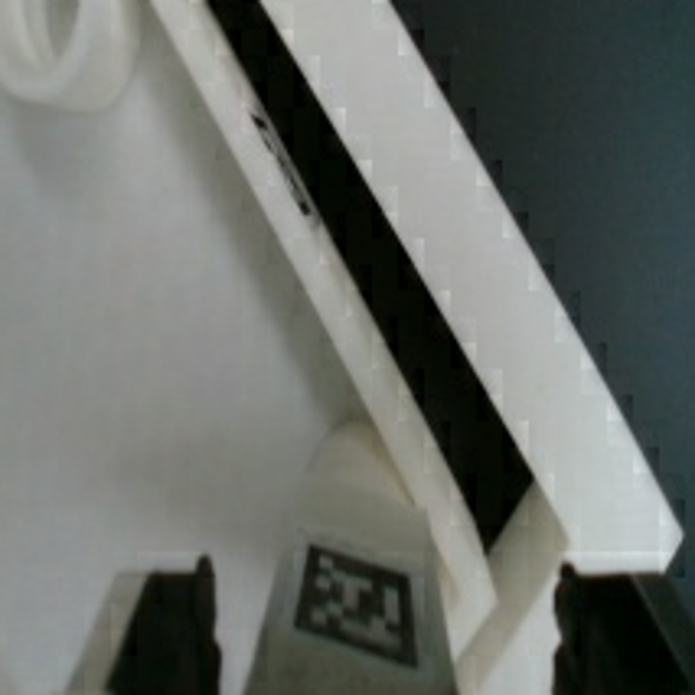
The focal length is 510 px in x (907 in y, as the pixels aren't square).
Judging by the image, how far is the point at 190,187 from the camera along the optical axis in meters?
0.145

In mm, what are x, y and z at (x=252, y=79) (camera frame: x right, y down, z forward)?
(-26, -42, 142)

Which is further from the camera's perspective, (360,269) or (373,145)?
(360,269)

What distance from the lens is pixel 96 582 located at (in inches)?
6.18

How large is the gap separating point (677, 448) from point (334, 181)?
108 millimetres

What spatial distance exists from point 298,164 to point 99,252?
5.9 cm

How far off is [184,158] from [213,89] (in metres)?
0.032

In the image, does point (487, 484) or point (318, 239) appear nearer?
point (318, 239)

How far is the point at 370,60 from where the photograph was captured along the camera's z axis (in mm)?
116

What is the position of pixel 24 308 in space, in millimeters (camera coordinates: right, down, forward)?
(-94, -6, 152)

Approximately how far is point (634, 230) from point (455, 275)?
2.46 inches

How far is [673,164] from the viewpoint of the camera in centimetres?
14.4

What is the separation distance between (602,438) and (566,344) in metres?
0.016

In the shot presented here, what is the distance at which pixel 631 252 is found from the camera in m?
0.146

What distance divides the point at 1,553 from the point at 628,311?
190 millimetres

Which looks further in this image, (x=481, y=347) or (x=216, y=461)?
(x=216, y=461)

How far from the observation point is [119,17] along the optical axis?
133mm

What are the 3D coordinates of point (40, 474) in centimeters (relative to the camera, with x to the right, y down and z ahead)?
(-9.2, 2.1, 15.6)

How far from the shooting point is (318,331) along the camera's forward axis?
14.6 centimetres

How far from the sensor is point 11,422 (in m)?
0.155

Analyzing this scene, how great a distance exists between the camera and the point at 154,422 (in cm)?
15.2
